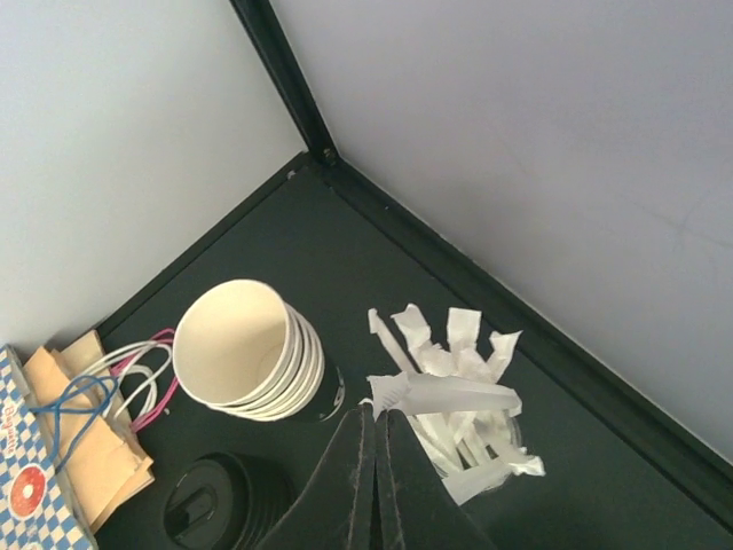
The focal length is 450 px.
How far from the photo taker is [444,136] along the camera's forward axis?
365 millimetres

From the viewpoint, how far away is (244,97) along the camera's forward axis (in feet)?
1.702

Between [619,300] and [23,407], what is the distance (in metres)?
0.588

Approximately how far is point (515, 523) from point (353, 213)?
0.355 meters

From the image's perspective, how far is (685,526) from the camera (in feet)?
1.094

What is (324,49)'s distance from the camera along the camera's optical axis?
1.394 ft

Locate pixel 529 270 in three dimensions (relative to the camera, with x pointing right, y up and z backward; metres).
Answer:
(0.156, 0.005, -0.416)

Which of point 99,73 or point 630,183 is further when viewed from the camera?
point 99,73

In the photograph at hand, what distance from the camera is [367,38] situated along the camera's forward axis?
35.3 centimetres

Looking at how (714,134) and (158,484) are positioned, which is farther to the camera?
(158,484)

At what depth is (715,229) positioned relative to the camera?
220 mm

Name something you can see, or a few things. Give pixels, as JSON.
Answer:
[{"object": "clear straw holder", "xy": [481, 441]}, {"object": "white paper-wrapped straw", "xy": [452, 393]}]

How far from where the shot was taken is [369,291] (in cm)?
48.9

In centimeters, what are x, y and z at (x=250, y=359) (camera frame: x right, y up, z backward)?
(-9.1, -6.7, -36.3)

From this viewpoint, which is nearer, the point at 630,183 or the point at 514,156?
the point at 630,183

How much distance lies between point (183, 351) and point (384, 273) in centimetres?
24.0

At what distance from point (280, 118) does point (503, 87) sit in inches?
14.31

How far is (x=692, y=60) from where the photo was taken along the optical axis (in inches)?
6.82
